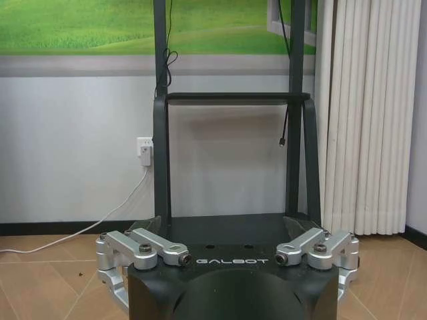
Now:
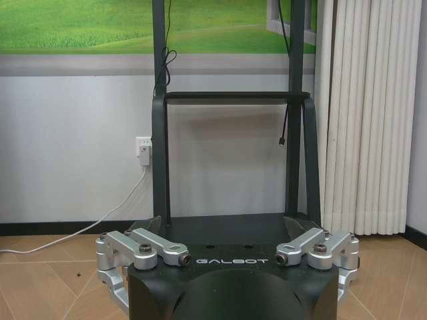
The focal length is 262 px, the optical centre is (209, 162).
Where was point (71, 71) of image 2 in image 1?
[72, 71]
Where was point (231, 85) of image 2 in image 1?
[232, 86]
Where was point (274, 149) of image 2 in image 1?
[274, 150]
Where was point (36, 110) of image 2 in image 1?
[38, 110]
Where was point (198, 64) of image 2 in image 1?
[199, 65]
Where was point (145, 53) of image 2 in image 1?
[146, 54]
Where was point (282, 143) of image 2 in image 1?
[282, 143]
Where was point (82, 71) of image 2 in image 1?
[83, 72]
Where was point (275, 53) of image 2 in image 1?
[276, 54]
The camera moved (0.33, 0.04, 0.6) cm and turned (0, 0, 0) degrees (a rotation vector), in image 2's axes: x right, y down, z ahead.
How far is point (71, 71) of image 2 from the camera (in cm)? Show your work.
In image 1: (72, 71)
Lens distortion: small
Corrected for the turn = (72, 71) rotated by (0, 0, 0) degrees = (72, 71)
Shift in x = 72 - 71 = 1 px, too small to triangulate
Depth ≈ 107.0 cm
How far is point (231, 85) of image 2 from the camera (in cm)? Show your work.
In image 1: (232, 86)
Lens distortion: small
Corrected for the turn = (232, 86) rotated by (0, 0, 0) degrees = (232, 86)
Shift in x = 232 - 231 = 1 px, too small to triangulate
Depth ≈ 111.3 cm
